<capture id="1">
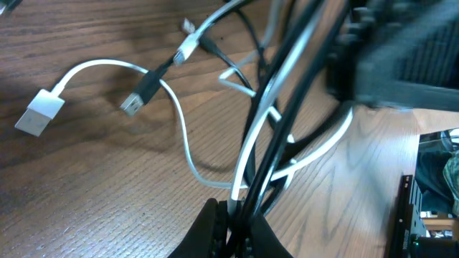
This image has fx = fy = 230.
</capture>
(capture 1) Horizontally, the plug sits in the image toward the left.
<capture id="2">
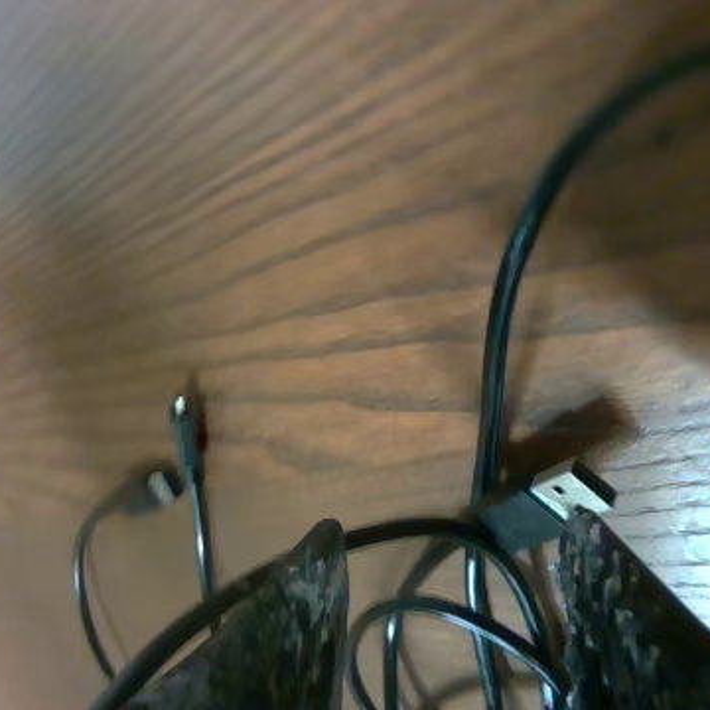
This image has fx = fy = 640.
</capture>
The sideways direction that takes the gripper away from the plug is left.
